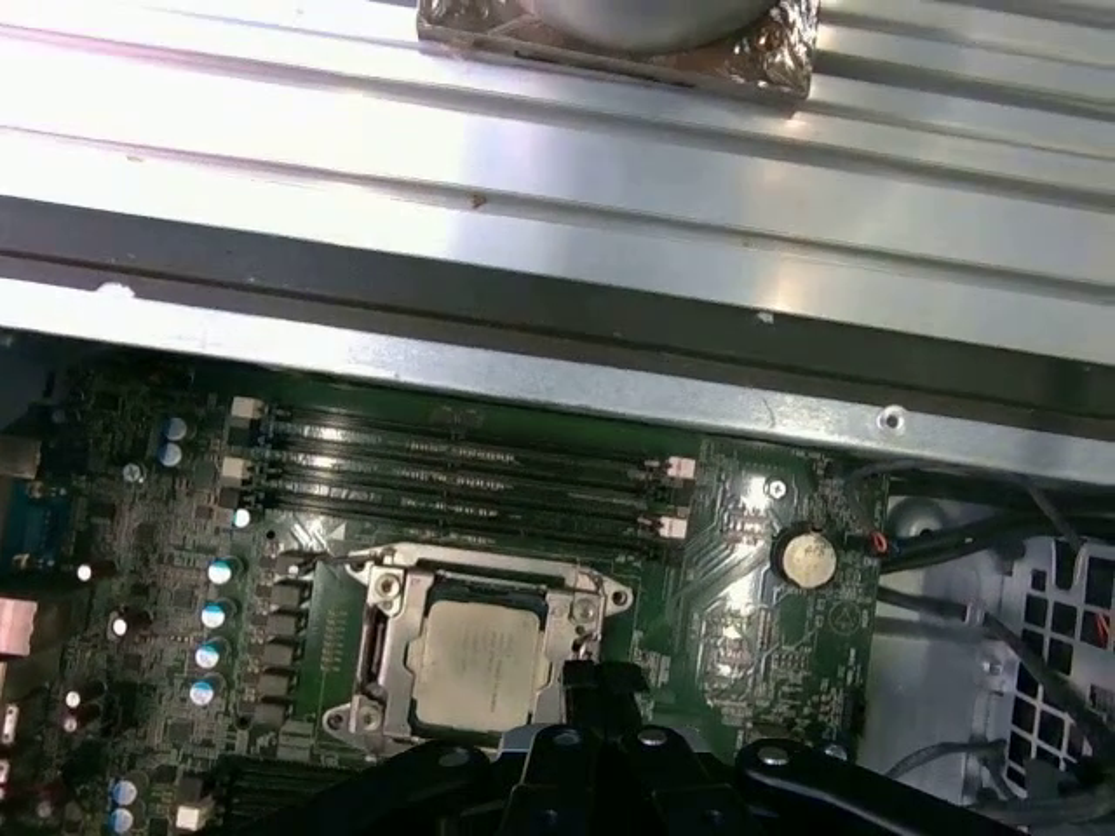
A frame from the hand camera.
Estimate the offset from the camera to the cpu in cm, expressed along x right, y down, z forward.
(-2.8, 8.2, 24.2)
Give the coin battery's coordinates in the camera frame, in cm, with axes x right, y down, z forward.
(9.1, 4.6, 25.3)
